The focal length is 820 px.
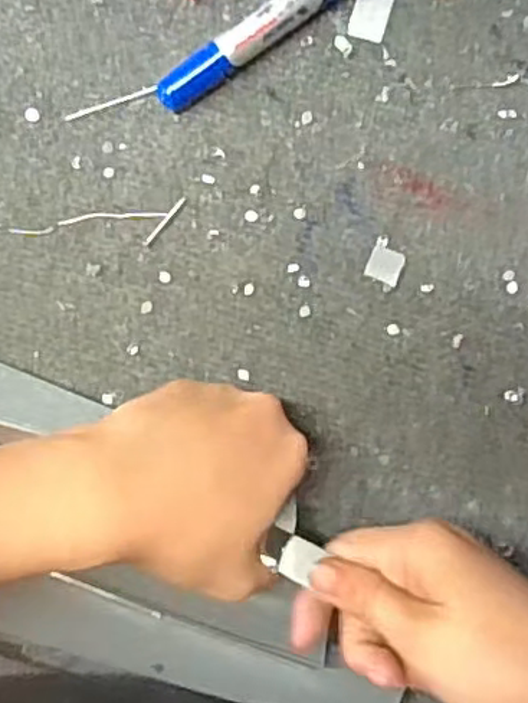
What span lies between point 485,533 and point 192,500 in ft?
0.55

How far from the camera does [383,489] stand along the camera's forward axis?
1.346 feet

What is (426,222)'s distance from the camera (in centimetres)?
38.4

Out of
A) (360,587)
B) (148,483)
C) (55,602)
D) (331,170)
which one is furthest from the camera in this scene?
(55,602)

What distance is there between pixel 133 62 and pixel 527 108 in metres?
0.18

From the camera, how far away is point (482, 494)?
0.41 meters

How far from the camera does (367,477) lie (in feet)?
1.34

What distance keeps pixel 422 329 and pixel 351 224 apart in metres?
0.06

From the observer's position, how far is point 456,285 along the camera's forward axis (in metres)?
0.39

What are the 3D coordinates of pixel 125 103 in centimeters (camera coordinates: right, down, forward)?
(-6.3, -11.4, 36.5)

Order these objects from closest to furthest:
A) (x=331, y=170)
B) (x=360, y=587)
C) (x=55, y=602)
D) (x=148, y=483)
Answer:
1. (x=148, y=483)
2. (x=360, y=587)
3. (x=331, y=170)
4. (x=55, y=602)

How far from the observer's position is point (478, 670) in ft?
1.01

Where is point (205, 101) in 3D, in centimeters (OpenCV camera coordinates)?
(-2.7, -11.5, 36.6)

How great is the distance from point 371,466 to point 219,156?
16.6cm

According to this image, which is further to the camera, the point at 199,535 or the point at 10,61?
the point at 10,61

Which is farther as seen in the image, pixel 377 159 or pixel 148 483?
pixel 377 159

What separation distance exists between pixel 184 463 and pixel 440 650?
11.5 centimetres

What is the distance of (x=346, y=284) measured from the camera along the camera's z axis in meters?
0.39

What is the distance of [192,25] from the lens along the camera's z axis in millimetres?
359

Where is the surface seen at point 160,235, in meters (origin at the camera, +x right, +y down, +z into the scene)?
(-0.048, -0.055, 0.379)

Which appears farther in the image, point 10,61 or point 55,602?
point 55,602

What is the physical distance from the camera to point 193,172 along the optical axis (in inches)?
14.68

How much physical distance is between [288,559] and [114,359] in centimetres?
12.1
